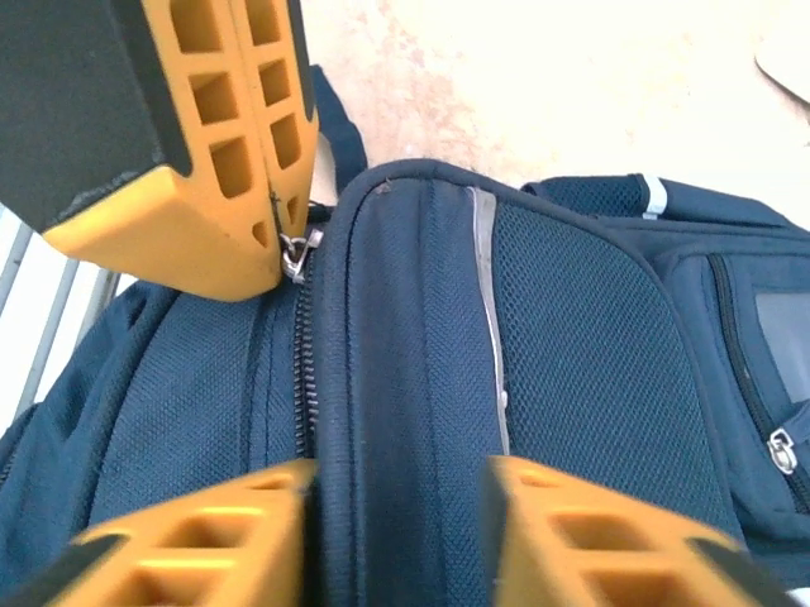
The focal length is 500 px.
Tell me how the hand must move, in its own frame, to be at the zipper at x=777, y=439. 5.8 inches right, 2.5 inches down, 3.3 inches forward
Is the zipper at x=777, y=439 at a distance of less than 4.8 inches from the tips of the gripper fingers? no
